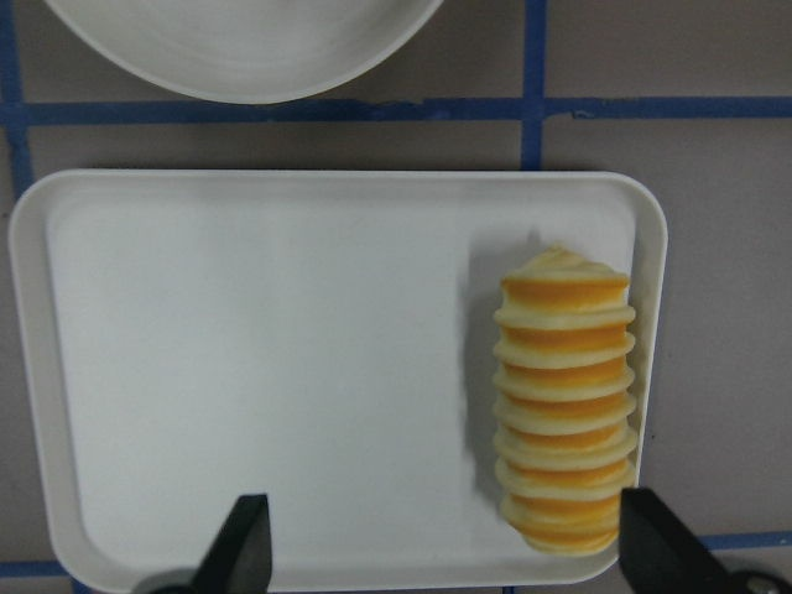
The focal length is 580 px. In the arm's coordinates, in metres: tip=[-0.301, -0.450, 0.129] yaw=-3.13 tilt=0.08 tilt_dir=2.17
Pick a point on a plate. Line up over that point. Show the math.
Plate: pixel (232, 50)
Where the gripper would land: (411, 363)
Offset right in the image ~ -0.076 m
Offset up in the image ~ 0.150 m
Image right, in the arm's axes = (cos(yaw), sin(yaw)) = (cos(-3.13), sin(-3.13)) = (-1.000, -0.012)
Image up, in the arm's axes = (-sin(yaw), cos(yaw)) = (0.012, -1.000)
Move = offset right * image right + offset up * image up = -0.076 * (-1.000, -0.012) + 0.150 * (0.012, -1.000) = (0.078, -0.149) m
New position = tip + move = (-0.301, -0.450) + (0.078, -0.149) = (-0.223, -0.599) m
Length of the move = sqrt(0.078**2 + (-0.149)**2) = 0.168 m
Lined up before the move (within 0.02 m)? 0.168 >= 0.02, so no
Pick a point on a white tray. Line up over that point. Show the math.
White tray: pixel (279, 333)
Where the gripper would land: (411, 363)
Offset right in the image ~ -0.066 m
Offset up in the image ~ 0.018 m
Image right, in the arm's axes = (cos(yaw), sin(yaw)) = (cos(-3.13), sin(-3.13)) = (-1.000, -0.012)
Image up, in the arm's axes = (-sin(yaw), cos(yaw)) = (0.012, -1.000)
Move = offset right * image right + offset up * image up = -0.066 * (-1.000, -0.012) + 0.018 * (0.012, -1.000) = (0.066, -0.017) m
New position = tip + move = (-0.301, -0.450) + (0.066, -0.017) = (-0.235, -0.467) m
Length of the move = sqrt(0.066**2 + (-0.017)**2) = 0.068 m
Lined up before the move (within 0.02 m)? 0.068 >= 0.02, so no
